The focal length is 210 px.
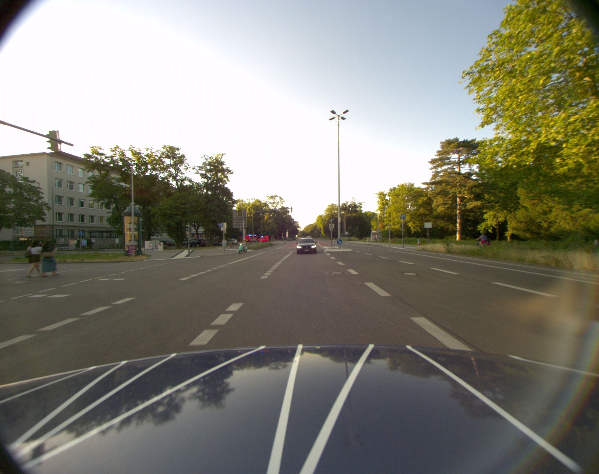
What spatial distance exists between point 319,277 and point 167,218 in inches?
1284

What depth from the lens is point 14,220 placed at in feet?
82.1

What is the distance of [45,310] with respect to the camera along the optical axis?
530cm

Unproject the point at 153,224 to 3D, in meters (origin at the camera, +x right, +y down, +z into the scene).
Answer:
(-32.49, -3.32, 46.34)

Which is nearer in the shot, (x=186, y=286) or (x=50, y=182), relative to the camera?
(x=186, y=286)

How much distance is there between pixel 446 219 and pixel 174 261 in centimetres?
6726

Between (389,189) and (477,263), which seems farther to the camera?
(389,189)

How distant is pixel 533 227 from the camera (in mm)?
31836

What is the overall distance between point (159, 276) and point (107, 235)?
175 ft

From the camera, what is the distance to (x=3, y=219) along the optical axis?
24219 mm

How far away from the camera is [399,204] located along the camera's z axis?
2345 inches

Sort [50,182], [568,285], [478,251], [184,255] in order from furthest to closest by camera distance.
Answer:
[50,182]
[184,255]
[478,251]
[568,285]

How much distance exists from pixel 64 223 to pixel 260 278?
54.8 meters

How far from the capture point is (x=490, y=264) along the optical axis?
39.2 feet

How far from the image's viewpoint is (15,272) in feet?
40.6

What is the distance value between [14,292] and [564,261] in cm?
2302

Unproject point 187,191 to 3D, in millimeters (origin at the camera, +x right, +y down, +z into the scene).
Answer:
(-19818, -8409, 36662)

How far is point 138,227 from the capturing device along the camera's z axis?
71.2 feet

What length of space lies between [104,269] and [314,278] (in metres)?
13.3

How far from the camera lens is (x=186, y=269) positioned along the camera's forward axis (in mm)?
12178

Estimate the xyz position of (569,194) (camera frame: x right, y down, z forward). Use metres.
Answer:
(11.62, -1.91, 9.08)

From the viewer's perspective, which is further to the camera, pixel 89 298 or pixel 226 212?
pixel 226 212

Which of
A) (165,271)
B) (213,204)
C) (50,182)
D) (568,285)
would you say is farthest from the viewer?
(50,182)
